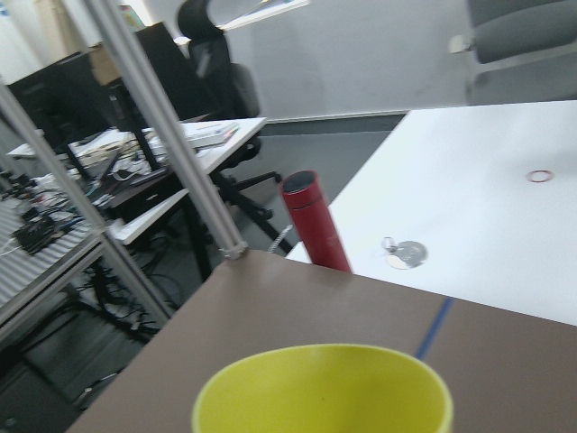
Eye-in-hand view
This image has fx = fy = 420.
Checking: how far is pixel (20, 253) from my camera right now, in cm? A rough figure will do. 130 centimeters
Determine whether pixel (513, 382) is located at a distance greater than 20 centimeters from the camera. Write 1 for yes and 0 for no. 1
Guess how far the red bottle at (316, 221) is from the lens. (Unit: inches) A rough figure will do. 24 inches
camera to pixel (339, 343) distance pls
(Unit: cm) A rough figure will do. 54 centimeters
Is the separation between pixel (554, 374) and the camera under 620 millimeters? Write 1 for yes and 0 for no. 1
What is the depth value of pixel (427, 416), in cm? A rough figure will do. 13 centimeters
